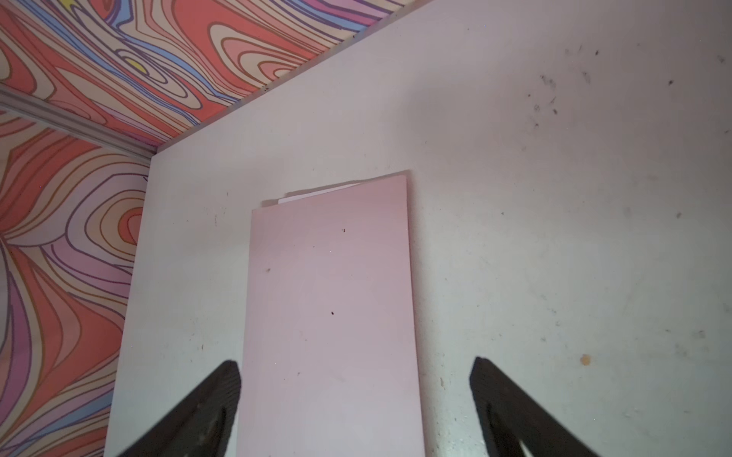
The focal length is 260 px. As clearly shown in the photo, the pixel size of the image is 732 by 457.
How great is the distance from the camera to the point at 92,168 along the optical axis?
612 mm

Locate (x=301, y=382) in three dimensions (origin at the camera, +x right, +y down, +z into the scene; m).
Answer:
(-0.062, 0.174, 0.310)

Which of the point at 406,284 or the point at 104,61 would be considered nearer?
the point at 406,284

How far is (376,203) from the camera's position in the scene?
0.998 feet

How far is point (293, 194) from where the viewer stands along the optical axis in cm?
37.8

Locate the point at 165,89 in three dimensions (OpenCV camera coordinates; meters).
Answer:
(-0.373, -0.258, 0.508)

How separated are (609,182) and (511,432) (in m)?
0.221

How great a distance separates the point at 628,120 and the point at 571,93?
0.155 feet

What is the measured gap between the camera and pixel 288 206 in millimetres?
378

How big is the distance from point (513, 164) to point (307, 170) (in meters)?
0.257

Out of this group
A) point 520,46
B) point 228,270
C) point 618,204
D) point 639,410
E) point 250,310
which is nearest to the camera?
point 639,410

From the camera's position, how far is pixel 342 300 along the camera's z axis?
0.994ft

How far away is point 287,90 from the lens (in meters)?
0.431

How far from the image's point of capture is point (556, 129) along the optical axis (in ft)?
0.743

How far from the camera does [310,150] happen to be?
1.236 feet

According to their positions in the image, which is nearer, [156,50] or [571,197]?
[571,197]

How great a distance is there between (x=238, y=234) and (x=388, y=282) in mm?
274
